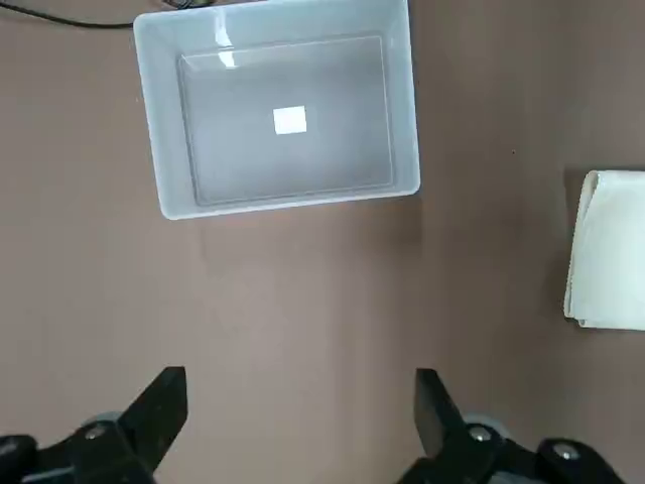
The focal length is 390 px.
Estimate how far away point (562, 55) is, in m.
0.556
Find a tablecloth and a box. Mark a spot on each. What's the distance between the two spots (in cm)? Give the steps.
Tablecloth: at (610, 253), depth ≈ 58.2 cm
Box: at (150, 121), depth ≈ 47.1 cm
Offset across the image ≈ 66.0 cm
Depth offset = 58.2 - 47.1 = 11.1 cm
Distance = sqrt(offset across the image^2 + depth offset^2) = sqrt(66.0^2 + 11.1^2) = 66.9 cm
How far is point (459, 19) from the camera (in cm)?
55.0
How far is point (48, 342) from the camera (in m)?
0.607
